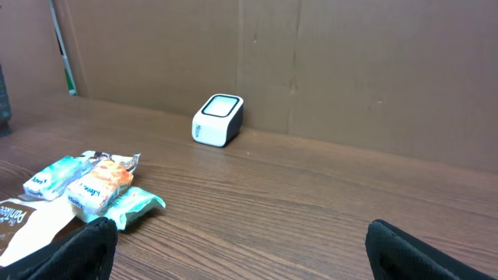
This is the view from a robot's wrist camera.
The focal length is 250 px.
Q: Q: lateral offset of the snack bag at pixel [45, 185] from the end effector's fingertips. I need it in centimetres. Positive means right.
A: -27.3
Q: how far do I still have to push forward to be even with the snack bag at pixel [45, 185]
I need it in centimetres.
A: 20.7
